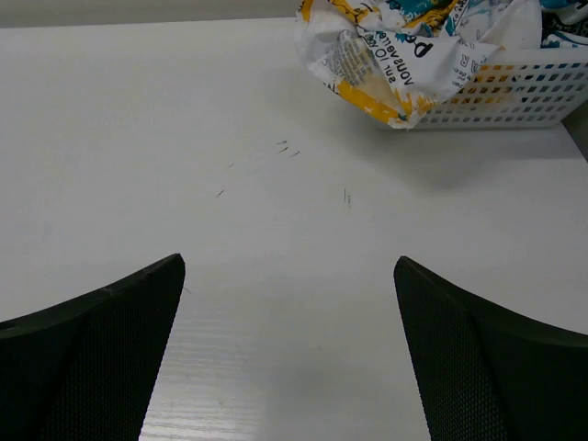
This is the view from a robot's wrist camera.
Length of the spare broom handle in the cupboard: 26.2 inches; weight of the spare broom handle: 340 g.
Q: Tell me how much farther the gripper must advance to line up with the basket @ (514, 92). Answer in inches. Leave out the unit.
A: 8.2
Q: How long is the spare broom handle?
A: 26.2 inches
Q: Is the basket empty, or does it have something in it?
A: It has something in it
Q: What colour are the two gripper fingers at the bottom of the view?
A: The gripper fingers are black.
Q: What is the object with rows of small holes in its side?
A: A plastic basket
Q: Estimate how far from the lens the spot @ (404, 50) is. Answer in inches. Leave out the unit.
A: 10.1
